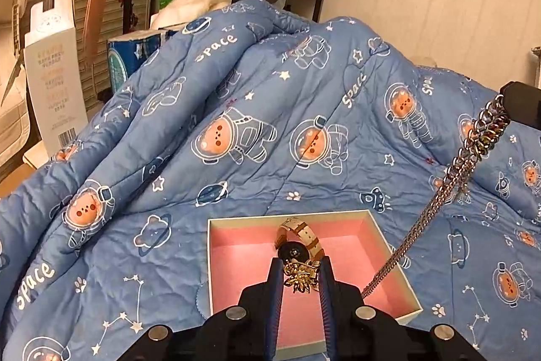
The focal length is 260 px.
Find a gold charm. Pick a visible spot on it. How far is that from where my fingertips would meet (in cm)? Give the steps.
Where the fingertips would meet: pixel (301, 265), depth ≈ 13.1 cm
Gold charm: pixel (301, 275), depth ≈ 12.9 cm
Forward = object depth − fingertip depth = 12.9 − 13.1 = -0.2 cm
Right of the fingertips ≈ 0.0 cm
Down from the fingertips ≈ 0.5 cm
Distance = √(forward² + right² + down²) = √((-0.2)² + 0.0² + 0.5²) = 0.5 cm
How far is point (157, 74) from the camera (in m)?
0.33
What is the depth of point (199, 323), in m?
0.22
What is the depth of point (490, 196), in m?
0.49
